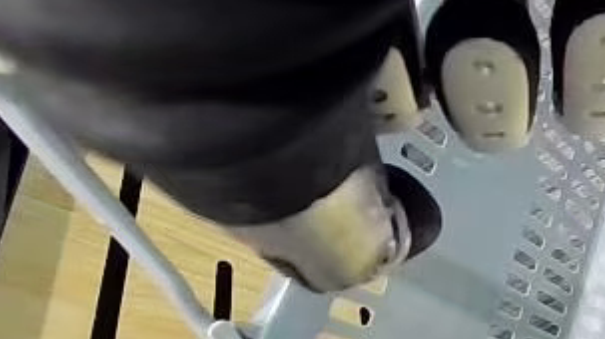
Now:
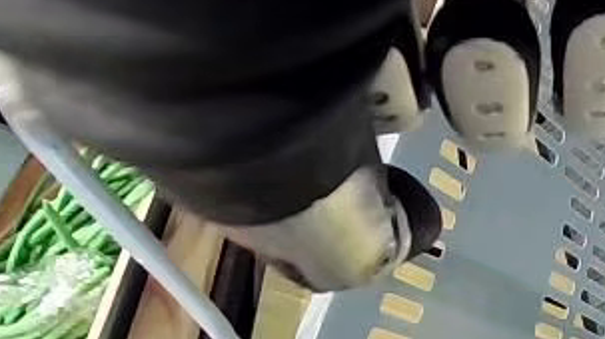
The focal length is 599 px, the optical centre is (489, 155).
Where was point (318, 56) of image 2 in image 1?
on the gripper
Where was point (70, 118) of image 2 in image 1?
on the gripper
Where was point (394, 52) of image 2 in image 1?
on the gripper
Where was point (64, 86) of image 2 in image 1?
on the gripper
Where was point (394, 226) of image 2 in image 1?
on the gripper
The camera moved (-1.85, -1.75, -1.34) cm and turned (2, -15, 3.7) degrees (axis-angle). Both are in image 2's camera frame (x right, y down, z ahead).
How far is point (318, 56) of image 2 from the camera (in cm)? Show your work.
In image 1: it moves with the camera, so can't triangulate
Depth by eye ≈ 6.3 cm
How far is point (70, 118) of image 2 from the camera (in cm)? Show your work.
In image 1: it moves with the camera, so can't triangulate
Depth by eye ≈ 6.8 cm
